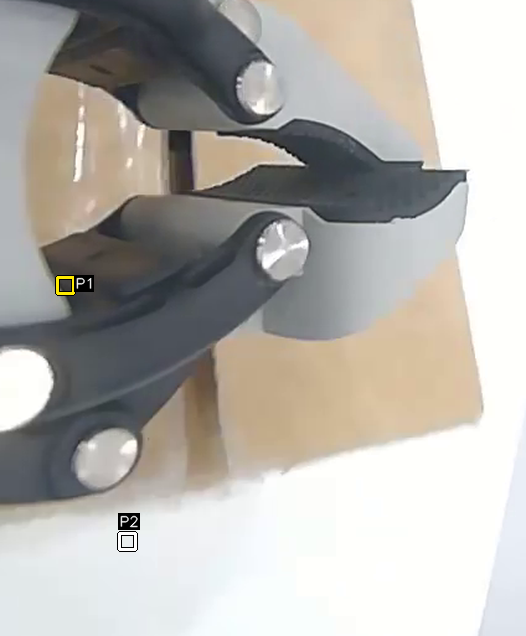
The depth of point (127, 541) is 0.338 m.
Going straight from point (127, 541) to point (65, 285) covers 0.279 m.
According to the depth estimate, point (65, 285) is 0.084 m from the camera.
